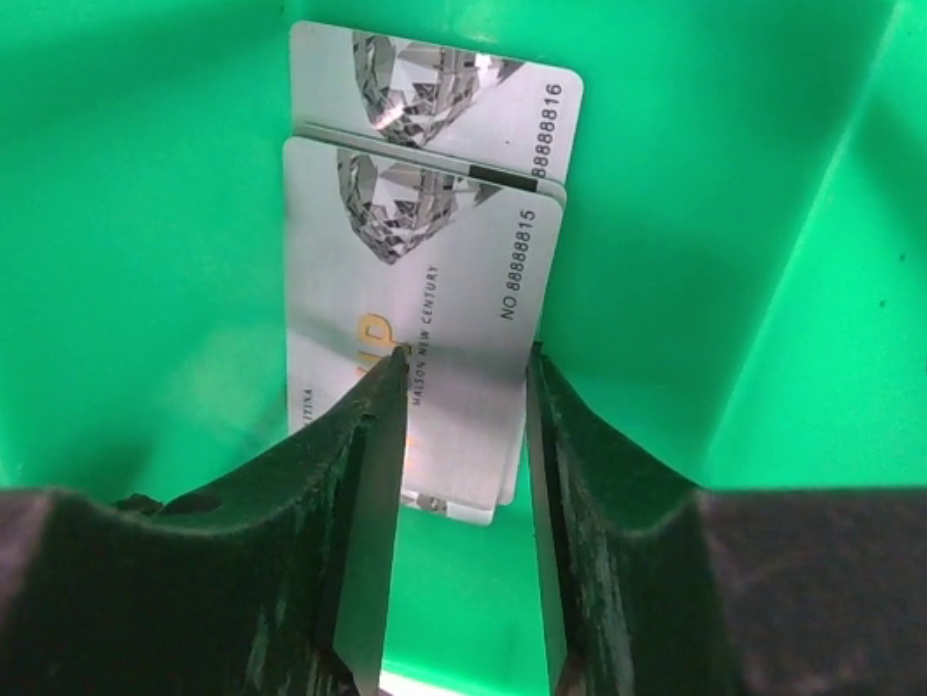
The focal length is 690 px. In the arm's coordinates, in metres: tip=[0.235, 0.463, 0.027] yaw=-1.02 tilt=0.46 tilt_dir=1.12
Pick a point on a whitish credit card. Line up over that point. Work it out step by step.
Whitish credit card: pixel (439, 100)
Going straight down, the gripper lands at: (464, 370)
Offset right in the image: about -0.003 m
Offset up in the image: about 0.058 m
Image right, in the arm's axes = (cos(yaw), sin(yaw)) = (cos(-1.02), sin(-1.02)) = (0.523, -0.852)
Image up, in the arm's axes = (-sin(yaw), cos(yaw)) = (0.852, 0.523)
Move = offset right * image right + offset up * image up = -0.003 * (0.523, -0.852) + 0.058 * (0.852, 0.523) = (0.048, 0.033) m
New position = tip + move = (0.235, 0.463) + (0.048, 0.033) = (0.283, 0.496) m
Length of the move = sqrt(0.048^2 + 0.033^2) = 0.058 m
Lined up before moving (within 0.02 m)? 0.058 >= 0.02, so no
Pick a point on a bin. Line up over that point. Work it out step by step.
Bin: pixel (796, 298)
Going straight down, the gripper lands at: (464, 370)
Offset right in the image: about 0.063 m
Offset up in the image: about 0.025 m
Image right, in the arm's axes = (cos(yaw), sin(yaw)) = (cos(-1.02), sin(-1.02)) = (0.523, -0.852)
Image up, in the arm's axes = (-sin(yaw), cos(yaw)) = (0.852, 0.523)
Move = offset right * image right + offset up * image up = 0.063 * (0.523, -0.852) + 0.025 * (0.852, 0.523) = (0.054, -0.041) m
New position = tip + move = (0.235, 0.463) + (0.054, -0.041) = (0.289, 0.422) m
Length of the move = sqrt(0.054^2 + (-0.041)^2) = 0.068 m
Lined up before moving (within 0.02 m)? 0.068 >= 0.02, so no
